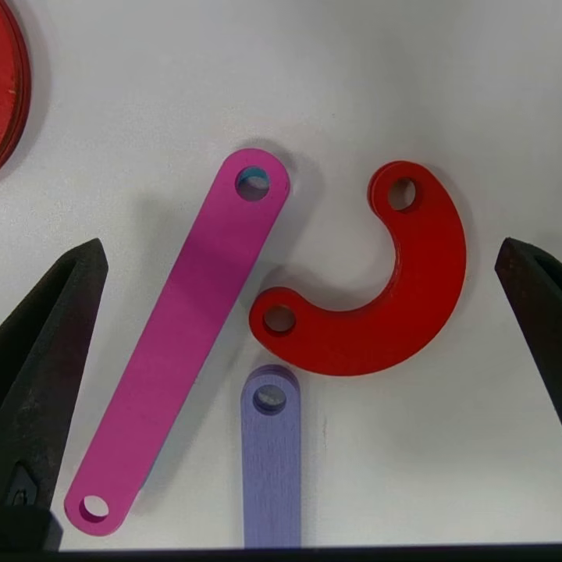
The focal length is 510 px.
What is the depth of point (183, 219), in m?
0.153
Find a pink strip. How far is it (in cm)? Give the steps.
Pixel: (232, 225)
Edge pixels: (145, 327), (206, 357)
Span in the image = √((206 - 145)² + (357 - 327)²) = 68 px
True span ≈ 2.0 cm
Distance from the camera = focal length · true span / span in the image = 510 · 2.0 / 68 = 15.0 cm
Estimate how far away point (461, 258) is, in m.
0.141
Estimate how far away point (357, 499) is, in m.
0.163
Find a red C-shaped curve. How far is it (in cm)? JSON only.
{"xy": [353, 342], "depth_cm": 14.8}
